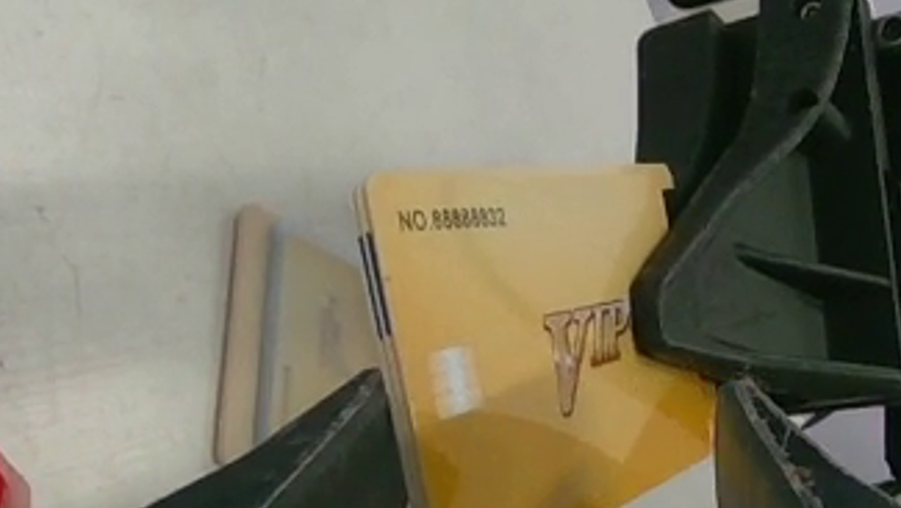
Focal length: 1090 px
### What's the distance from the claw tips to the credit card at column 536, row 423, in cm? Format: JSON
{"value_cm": 0.8}

